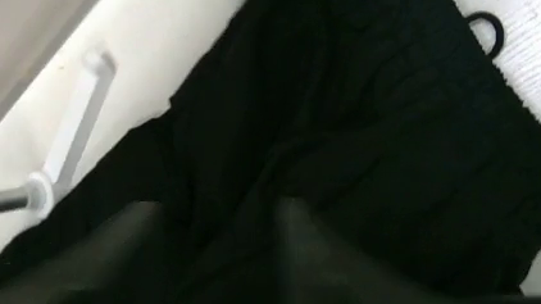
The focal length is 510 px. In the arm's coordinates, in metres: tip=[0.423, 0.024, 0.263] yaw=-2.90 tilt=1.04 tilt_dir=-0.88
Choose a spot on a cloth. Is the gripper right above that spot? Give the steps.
Cloth: pixel (348, 95)
Spot straight below the gripper: (433, 175)
Offset right in the image ≈ -0.060 m
Offset up in the image ≈ 0.055 m
Image right, in the arm's axes = (cos(yaw), sin(yaw)) = (cos(-2.90), sin(-2.90)) = (-0.971, -0.239)
Image up, in the arm's axes = (-sin(yaw), cos(yaw)) = (0.239, -0.971)
Move = offset right × image right + offset up × image up = -0.060 × (-0.971, -0.239) + 0.055 × (0.239, -0.971) = (0.071, -0.039) m
Target = tip + move = (0.423, 0.024) + (0.071, -0.039) = (0.494, -0.015) m
Length of the move = √(0.071² + (-0.039)²) = 0.081 m
Lined up (within 0.02 m)? 0.081 ≥ 0.02, so no
